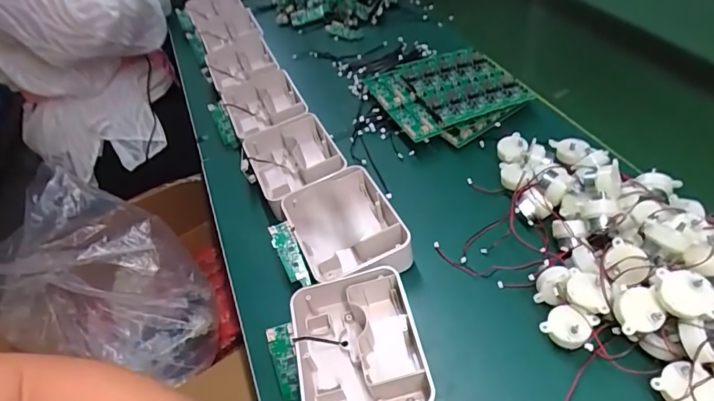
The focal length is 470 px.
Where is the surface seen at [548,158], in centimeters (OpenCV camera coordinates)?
(20.3, -4.5, 49.5)

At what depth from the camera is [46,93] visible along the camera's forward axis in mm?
848

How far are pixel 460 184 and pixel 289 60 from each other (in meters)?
0.425

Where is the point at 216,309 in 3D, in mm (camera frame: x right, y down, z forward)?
(-292, 226, 966)

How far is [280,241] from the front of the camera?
0.469m

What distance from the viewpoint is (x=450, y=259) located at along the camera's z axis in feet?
1.510

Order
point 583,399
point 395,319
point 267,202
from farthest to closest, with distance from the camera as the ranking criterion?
point 267,202
point 395,319
point 583,399

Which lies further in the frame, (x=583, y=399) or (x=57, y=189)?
(x=57, y=189)

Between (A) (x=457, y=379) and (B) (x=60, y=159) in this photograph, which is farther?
(B) (x=60, y=159)

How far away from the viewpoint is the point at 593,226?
16.08 inches

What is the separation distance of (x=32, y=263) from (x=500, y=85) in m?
0.786

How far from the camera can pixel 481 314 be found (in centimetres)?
40.7

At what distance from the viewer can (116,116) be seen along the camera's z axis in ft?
3.019

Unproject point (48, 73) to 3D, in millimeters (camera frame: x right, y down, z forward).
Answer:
(-536, -221, 812)

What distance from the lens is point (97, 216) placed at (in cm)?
86.5

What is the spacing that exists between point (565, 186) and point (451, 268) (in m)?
0.133

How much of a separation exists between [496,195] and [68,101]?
0.815 metres

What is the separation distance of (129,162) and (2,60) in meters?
0.262

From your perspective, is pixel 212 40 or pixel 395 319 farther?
pixel 212 40

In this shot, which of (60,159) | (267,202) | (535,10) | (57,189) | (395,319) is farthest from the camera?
(535,10)

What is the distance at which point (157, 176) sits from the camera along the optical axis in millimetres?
956

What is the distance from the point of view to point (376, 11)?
820 mm

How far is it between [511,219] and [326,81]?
397 millimetres
